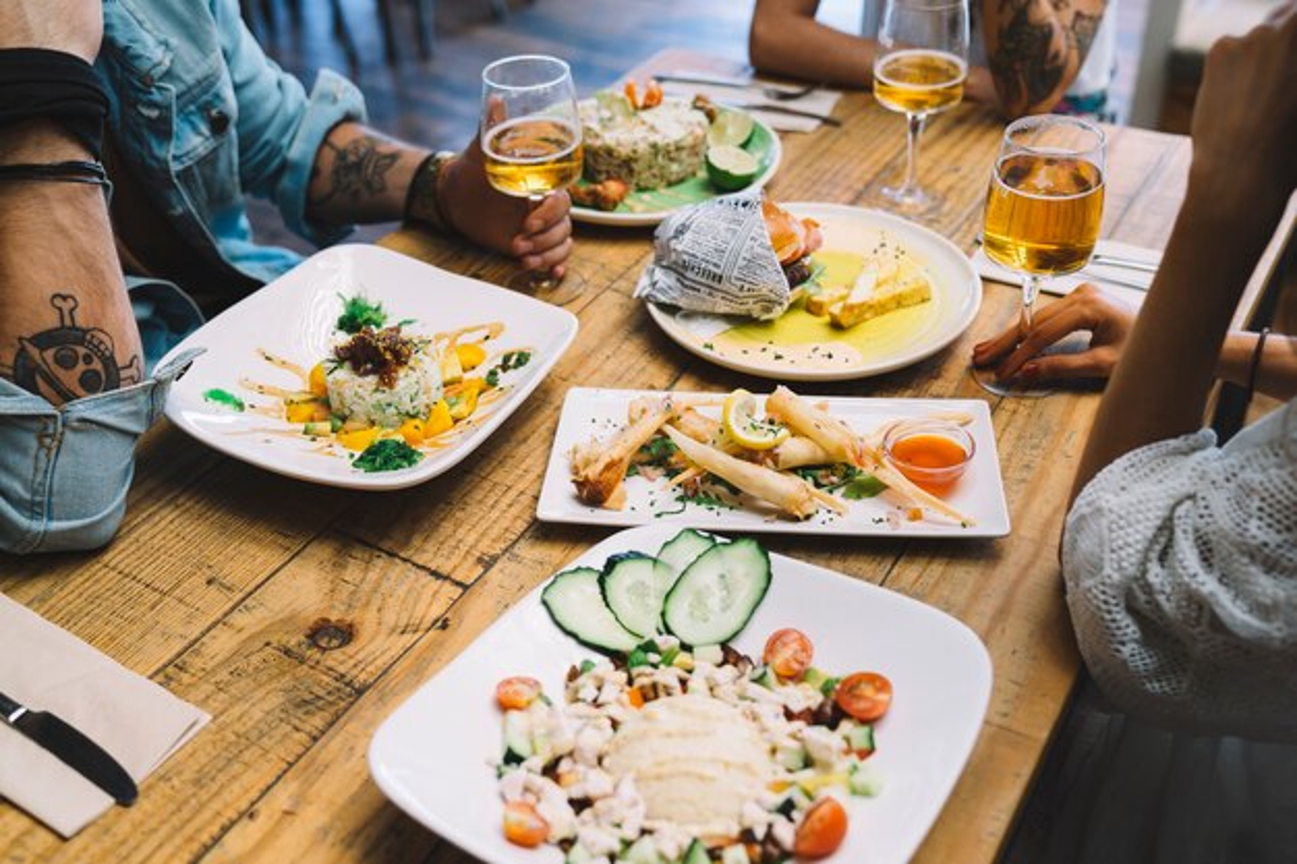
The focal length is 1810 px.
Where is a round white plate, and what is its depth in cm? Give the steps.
Pixel: (856, 237)
Opposite edges: (670, 336), (972, 270)
Size in the image = sqrt((972 - 670)^2 + (336 - 270)^2) = 309 px
True size: about 23.8 cm
Distance = focal length * true size / size in the image = 1810 * 23.8 / 309 = 139.4 cm
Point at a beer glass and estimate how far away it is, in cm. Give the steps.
Pixel: (533, 144)
Opposite edges: (523, 56), (550, 301)
Size in the image = sqrt((550 - 523)^2 + (301 - 56)^2) = 246 px
True size: about 18.9 cm
Distance = focal length * true size / size in the image = 1810 * 18.9 / 246 = 139.1 cm
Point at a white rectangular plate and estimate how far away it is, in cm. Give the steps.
Pixel: (761, 516)
Opposite edges: (545, 471), (1001, 483)
Size in the image = sqrt((1001 - 545)^2 + (483 - 471)^2) = 456 px
True size: about 30.1 cm
Distance = focal length * true size / size in the image = 1810 * 30.1 / 456 = 119.5 cm
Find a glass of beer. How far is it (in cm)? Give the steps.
Pixel: (1043, 210)
Opposite edges: (1007, 394), (1061, 117)
Size in the image = sqrt((1061 - 1007)^2 + (394 - 117)^2) = 282 px
True size: about 19.4 cm
Distance = focal length * true size / size in the image = 1810 * 19.4 / 282 = 124.5 cm
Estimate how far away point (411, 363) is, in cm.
126.7
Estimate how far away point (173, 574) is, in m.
1.18
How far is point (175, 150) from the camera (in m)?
1.50
